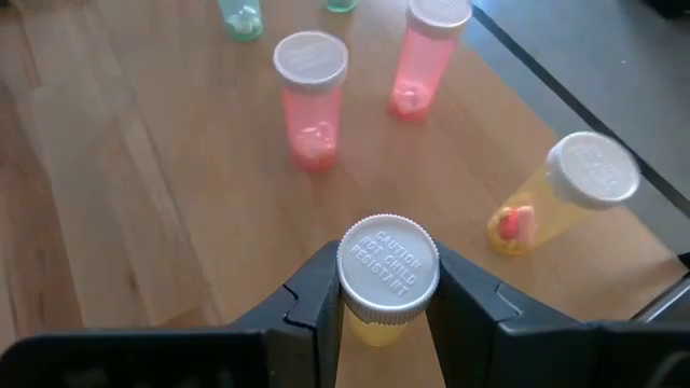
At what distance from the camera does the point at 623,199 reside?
108 mm

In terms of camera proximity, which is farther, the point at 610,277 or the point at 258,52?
the point at 258,52

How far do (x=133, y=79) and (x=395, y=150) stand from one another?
15.0 cm

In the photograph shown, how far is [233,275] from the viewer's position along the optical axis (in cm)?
14.7

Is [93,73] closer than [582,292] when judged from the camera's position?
No

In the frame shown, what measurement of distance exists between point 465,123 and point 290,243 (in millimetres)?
120

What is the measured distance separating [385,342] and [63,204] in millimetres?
324

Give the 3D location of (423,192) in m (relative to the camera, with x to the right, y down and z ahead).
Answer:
(0.036, -0.001, 0.179)

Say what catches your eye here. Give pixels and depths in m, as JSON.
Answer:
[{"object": "yellow bottle already standing there", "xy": [561, 199], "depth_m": 0.116}, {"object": "white-capped yellow medicine bottle", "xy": [387, 271], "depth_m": 0.088}]

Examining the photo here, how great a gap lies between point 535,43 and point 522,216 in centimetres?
195.7

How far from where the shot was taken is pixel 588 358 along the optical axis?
4.0 cm

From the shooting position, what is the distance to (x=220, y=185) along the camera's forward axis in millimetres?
166

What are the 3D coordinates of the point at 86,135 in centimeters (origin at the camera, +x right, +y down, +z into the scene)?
(-26.2, -5.8, 34.1)

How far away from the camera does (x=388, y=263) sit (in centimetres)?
8.9

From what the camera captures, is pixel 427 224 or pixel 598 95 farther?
pixel 598 95

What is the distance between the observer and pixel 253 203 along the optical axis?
164 millimetres

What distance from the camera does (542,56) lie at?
1695 mm

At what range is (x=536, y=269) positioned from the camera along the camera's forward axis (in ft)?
0.527
